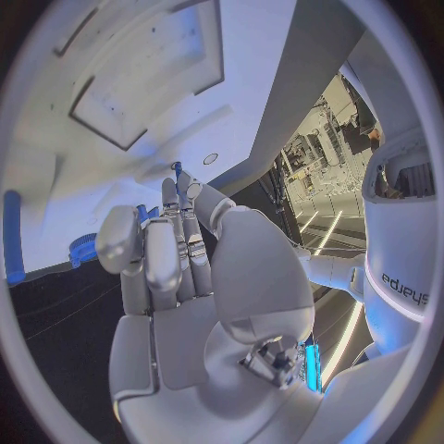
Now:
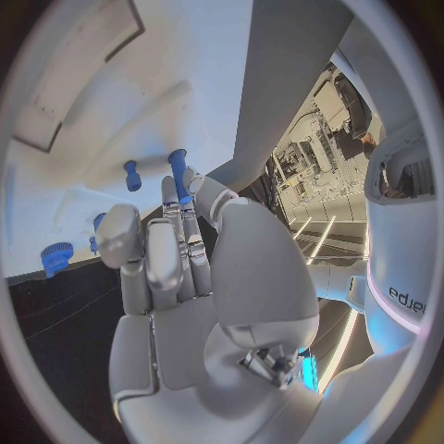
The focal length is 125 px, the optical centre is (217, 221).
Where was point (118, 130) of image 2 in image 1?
[176, 139]
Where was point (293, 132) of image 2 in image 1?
[301, 126]
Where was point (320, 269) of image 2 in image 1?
[324, 260]
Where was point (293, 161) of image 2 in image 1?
[301, 153]
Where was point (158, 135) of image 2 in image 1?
[202, 143]
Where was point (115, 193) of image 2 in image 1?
[156, 188]
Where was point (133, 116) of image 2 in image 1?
[189, 130]
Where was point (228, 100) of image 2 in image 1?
[254, 116]
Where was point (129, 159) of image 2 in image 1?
[177, 161]
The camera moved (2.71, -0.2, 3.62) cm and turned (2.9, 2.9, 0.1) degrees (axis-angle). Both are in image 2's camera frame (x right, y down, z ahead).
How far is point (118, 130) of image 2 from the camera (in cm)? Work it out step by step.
In image 1: (176, 139)
Lens distortion: too large to triangulate
Depth ≈ 6.1 cm
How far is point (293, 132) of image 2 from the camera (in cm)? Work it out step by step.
In image 1: (301, 126)
Lens distortion: too large to triangulate
Depth ≈ 194.2 cm
